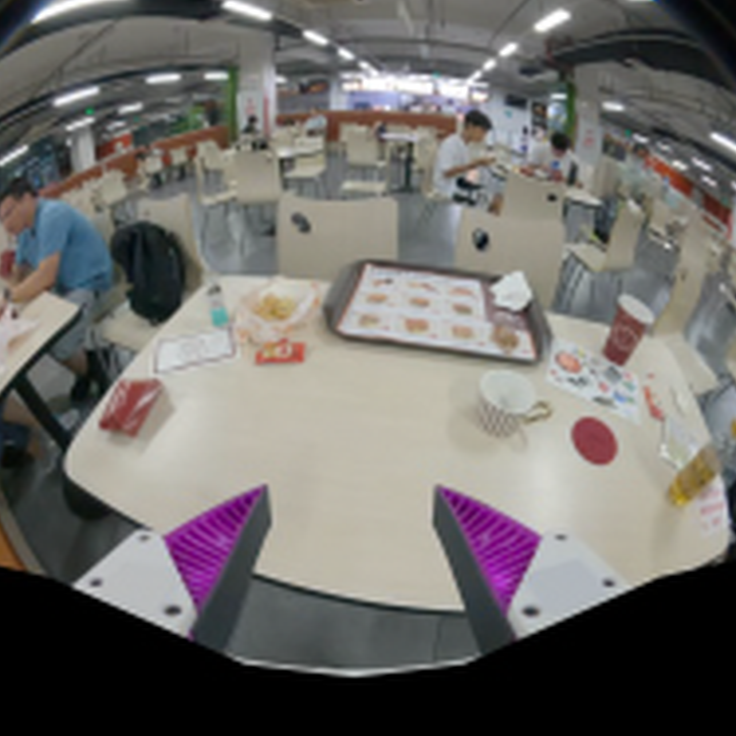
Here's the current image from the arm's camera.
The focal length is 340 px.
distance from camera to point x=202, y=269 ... 1.18 meters.
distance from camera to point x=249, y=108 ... 4.95 meters.
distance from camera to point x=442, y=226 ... 3.10 meters.
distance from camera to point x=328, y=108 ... 5.93 meters.
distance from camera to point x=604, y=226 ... 1.99 meters.
